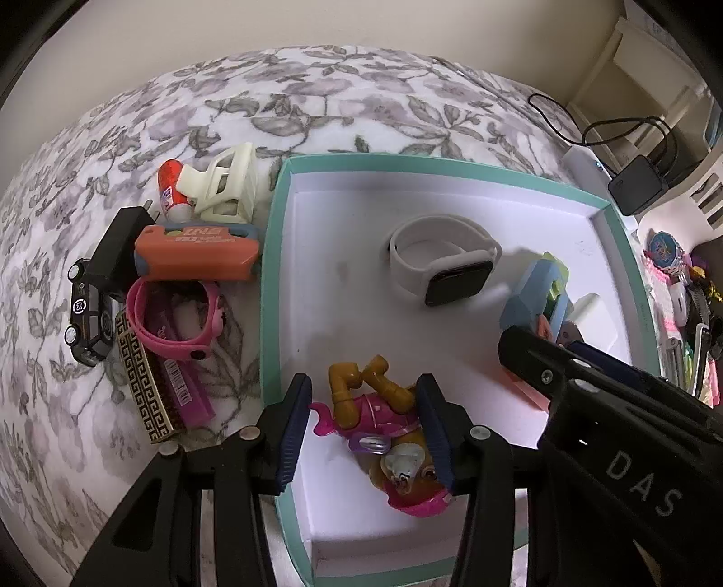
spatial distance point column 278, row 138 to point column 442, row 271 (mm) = 165
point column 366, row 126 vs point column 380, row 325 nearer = point column 380, row 325
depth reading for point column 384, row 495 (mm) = 119
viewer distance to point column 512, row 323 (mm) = 120
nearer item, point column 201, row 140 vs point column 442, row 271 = point column 442, row 271
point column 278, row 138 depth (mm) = 180
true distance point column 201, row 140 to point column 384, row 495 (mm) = 293
